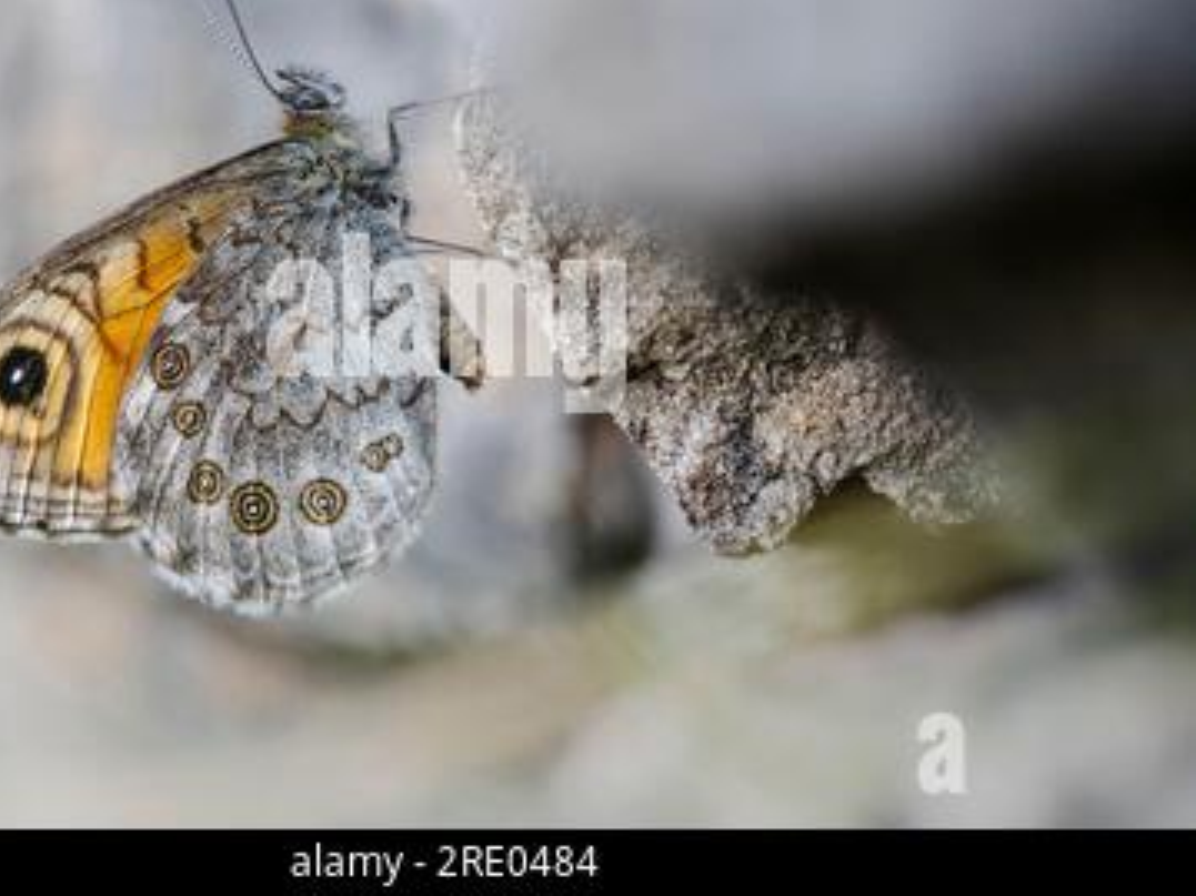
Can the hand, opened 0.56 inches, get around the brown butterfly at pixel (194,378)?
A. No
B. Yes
A. No
